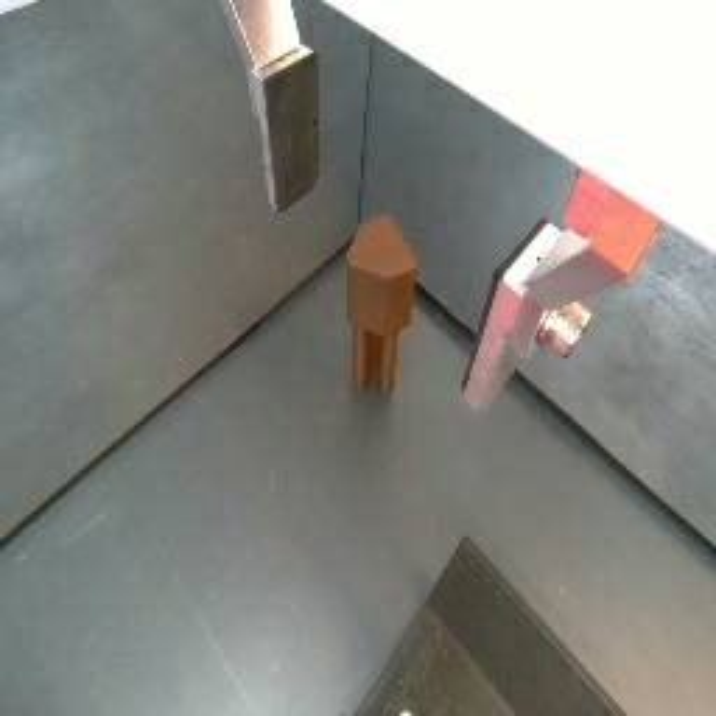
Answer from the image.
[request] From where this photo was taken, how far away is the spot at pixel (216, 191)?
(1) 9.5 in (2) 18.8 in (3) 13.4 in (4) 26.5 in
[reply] (3) 13.4 in
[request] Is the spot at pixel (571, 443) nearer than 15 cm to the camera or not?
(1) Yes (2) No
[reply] (2) No
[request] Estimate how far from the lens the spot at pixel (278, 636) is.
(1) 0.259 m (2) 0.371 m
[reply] (1) 0.259 m
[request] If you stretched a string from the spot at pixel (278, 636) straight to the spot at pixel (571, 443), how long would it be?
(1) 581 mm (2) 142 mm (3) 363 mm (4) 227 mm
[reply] (4) 227 mm
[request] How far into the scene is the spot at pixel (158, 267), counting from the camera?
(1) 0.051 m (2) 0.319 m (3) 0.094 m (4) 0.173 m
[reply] (2) 0.319 m
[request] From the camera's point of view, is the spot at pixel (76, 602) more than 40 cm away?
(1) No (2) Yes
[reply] (1) No
